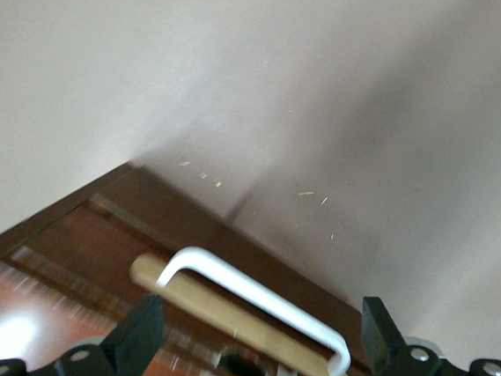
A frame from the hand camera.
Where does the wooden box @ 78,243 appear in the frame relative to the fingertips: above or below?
above

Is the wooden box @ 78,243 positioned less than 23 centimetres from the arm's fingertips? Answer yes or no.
yes

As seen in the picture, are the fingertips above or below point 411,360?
above

